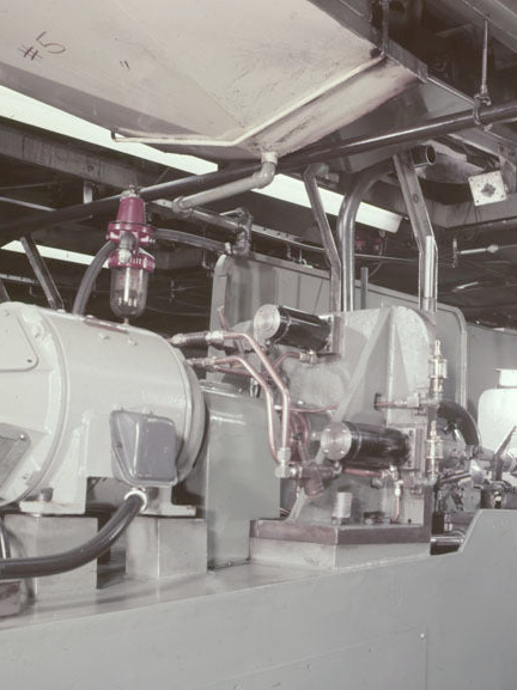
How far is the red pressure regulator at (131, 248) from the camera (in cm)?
147.7
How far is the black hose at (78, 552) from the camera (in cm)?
115.6
